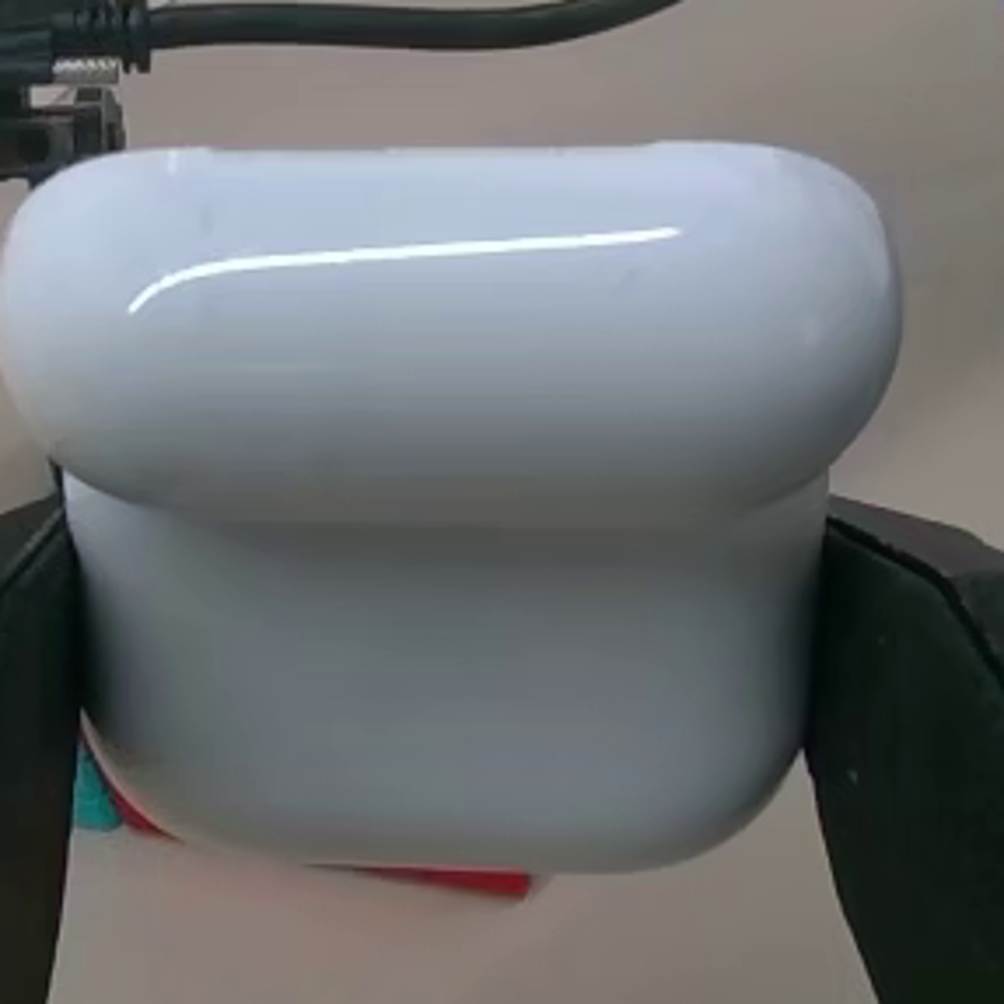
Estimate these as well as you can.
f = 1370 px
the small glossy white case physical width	4.8 centimeters.
